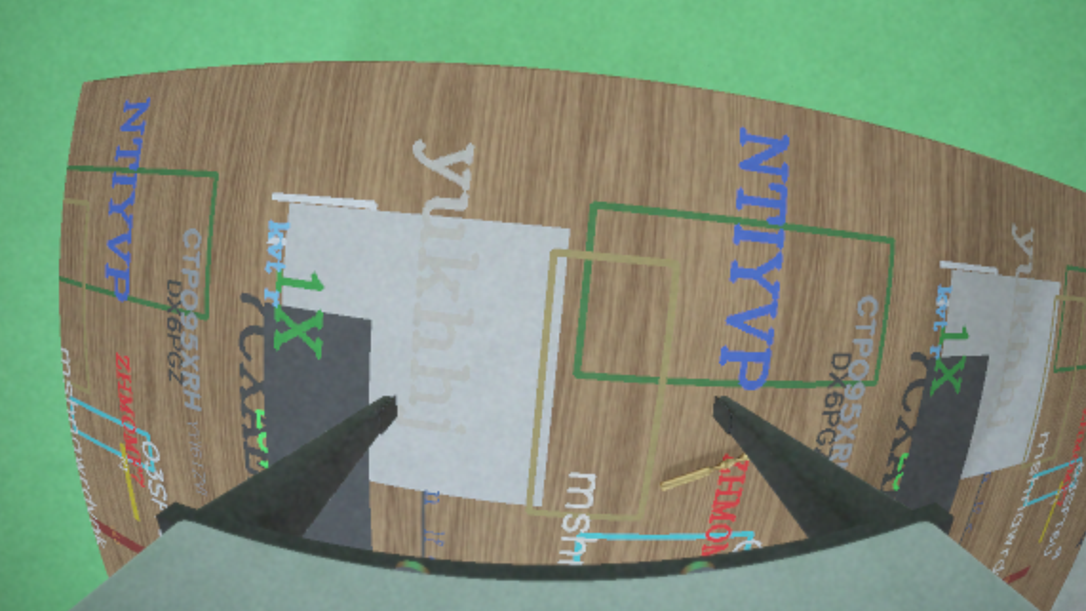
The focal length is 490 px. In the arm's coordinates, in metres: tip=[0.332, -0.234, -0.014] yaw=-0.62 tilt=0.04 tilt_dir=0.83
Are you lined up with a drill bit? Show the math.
Drill bit: at (700, 473)
Spot straight below the gripper: (554, 353)
Error right in the picture: about 0.068 m
Error up in the picture: about -0.059 m
Picture right, in the arm's axes = (cos(yaw), sin(yaw)) = (cos(-0.62), sin(-0.62)) = (0.814, -0.581)
Picture up, in the arm's axes = (-sin(yaw), cos(yaw)) = (0.581, 0.814)
Move = error right * picture right + error up * picture up = 0.068 * (0.814, -0.581) + (-0.059) * (0.581, 0.814) = (0.021, -0.088) m
New position = tip + move = (0.332, -0.234) + (0.021, -0.088) = (0.353, -0.322) m
Distance to move = sqrt(0.021^2 + (-0.088)^2) = 0.090 m
Lined up (within 0.02 m)? 0.090 >= 0.02, so no
